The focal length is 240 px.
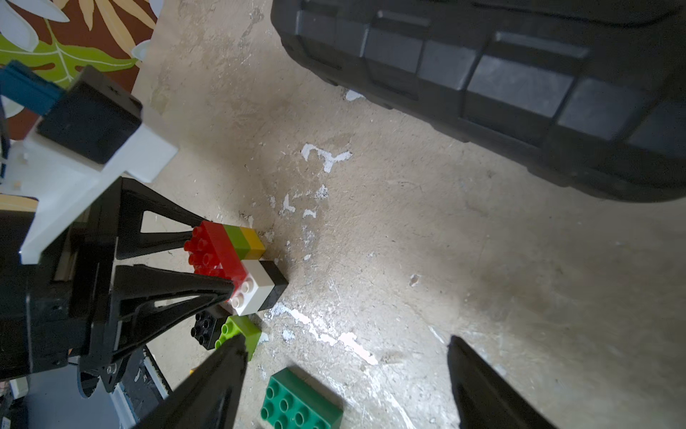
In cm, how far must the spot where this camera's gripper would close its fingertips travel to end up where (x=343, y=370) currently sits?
12.1

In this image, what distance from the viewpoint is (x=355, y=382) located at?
0.619 feet

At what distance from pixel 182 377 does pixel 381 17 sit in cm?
39.0

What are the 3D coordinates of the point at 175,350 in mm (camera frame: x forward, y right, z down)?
(304, -209, 161)

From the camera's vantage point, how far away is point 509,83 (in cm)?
10.5

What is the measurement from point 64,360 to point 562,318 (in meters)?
0.284

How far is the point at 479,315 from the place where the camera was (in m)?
0.157

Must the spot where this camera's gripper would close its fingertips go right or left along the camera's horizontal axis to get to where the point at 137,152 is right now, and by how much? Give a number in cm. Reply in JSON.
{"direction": "left", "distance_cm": 10.5}

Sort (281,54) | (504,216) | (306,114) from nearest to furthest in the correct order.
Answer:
(504,216) → (306,114) → (281,54)

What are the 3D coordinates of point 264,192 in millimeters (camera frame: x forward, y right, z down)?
(272, -87, -22)

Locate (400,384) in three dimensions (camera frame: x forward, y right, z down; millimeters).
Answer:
(173, 43, 114)

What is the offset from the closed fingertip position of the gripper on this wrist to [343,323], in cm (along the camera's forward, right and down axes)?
(10.6, 0.1, 3.4)

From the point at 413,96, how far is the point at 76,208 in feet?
0.624

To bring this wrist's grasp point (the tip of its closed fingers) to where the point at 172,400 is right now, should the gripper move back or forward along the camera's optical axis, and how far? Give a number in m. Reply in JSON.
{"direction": "back", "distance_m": 0.030}

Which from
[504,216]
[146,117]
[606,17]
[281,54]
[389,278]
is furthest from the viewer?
[281,54]

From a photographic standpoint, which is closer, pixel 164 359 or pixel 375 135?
pixel 375 135

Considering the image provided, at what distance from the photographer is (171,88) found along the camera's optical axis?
1.408 ft

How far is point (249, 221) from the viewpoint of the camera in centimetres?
27.5

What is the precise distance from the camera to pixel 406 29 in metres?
0.129

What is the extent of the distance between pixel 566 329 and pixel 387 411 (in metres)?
0.125

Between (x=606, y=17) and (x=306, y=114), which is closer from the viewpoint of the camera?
(x=606, y=17)

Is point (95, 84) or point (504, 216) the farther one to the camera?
point (504, 216)

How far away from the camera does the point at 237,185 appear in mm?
295

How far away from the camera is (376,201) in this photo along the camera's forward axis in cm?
20.5

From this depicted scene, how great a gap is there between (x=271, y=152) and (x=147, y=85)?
40.9 cm

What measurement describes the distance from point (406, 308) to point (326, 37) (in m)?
0.188

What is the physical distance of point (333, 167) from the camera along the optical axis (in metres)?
0.231
